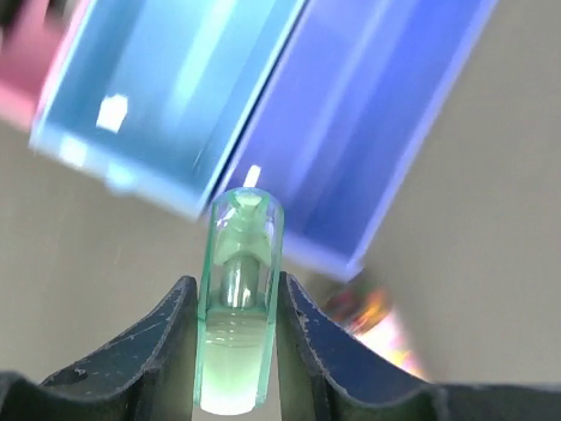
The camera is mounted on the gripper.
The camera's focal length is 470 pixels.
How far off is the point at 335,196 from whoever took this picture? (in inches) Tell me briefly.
Maybe 10.4 inches.
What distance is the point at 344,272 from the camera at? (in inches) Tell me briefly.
Around 8.6 inches.
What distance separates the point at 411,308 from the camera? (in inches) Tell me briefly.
About 12.5 inches.
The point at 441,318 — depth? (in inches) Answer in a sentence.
The point at 441,318 sits about 12.7 inches away.
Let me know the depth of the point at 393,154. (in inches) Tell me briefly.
8.9 inches or so.
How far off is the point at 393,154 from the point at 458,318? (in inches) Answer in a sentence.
That's roughly 6.2 inches.
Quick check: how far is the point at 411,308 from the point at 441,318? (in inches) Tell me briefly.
1.0 inches
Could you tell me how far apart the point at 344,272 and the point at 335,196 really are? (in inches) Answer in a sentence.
That's roughly 2.4 inches.
